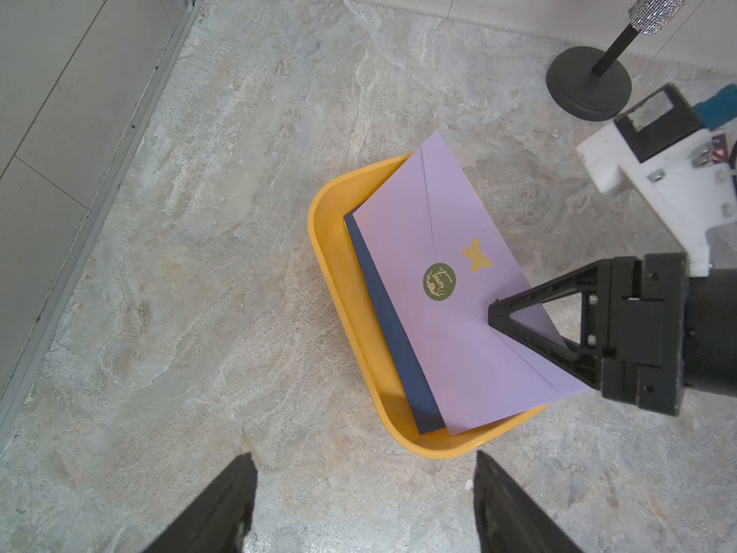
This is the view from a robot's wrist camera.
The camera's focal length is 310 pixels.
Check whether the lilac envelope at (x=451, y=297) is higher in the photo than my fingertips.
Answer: Yes.
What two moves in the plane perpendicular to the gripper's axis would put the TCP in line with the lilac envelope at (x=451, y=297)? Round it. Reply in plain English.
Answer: To center the lilac envelope at (x=451, y=297) on the tool axis, the gripper moves 0.07 metres to the right and 0.04 metres down.
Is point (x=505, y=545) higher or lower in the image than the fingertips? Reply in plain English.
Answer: Point (x=505, y=545) is lower in the image.
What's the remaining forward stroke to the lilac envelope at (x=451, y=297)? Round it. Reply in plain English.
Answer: Depth-wise, along the approach, the lilac envelope at (x=451, y=297) lies in front of the fingers by 0.17 metres.
